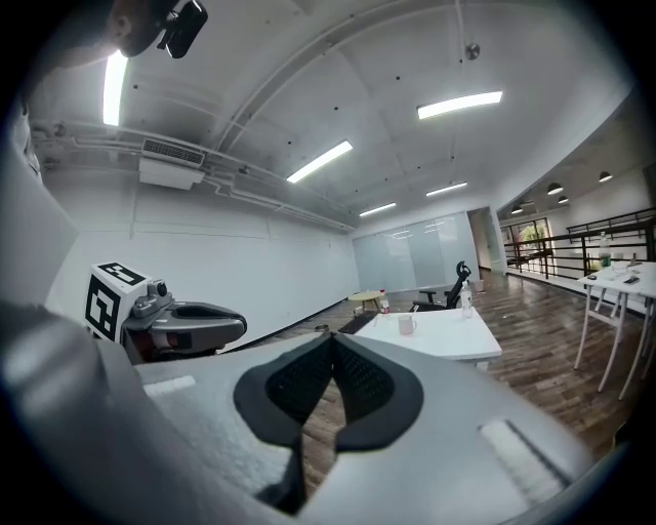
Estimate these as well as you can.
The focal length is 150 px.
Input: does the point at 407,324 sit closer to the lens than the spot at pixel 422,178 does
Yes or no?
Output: yes
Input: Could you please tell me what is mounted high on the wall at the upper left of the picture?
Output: A white air conditioning unit
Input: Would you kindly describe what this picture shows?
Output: A fisheye view over a gripper with dark jaws shows a bright, white-walled room with a wooden floor, white tables, a black office chair and long ceiling lights.
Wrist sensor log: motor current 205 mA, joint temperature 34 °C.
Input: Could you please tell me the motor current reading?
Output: The motor current is 205 mA.
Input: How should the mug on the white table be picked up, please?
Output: Gently, by its handle or sides, keeping it upright
